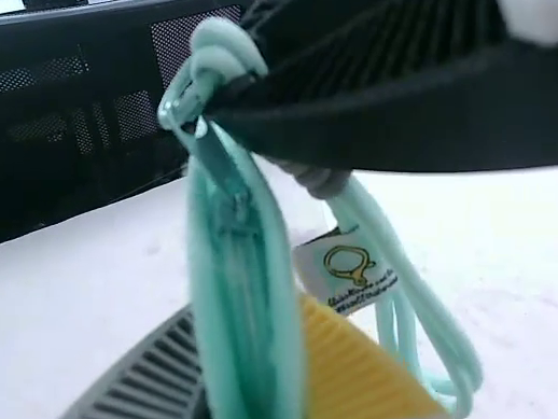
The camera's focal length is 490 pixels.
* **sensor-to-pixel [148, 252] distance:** 17 in
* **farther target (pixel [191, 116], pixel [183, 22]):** Pixel [183, 22]
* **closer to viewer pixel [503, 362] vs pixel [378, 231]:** Pixel [378, 231]
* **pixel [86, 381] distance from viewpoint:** 13 in
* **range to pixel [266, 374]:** 4 in
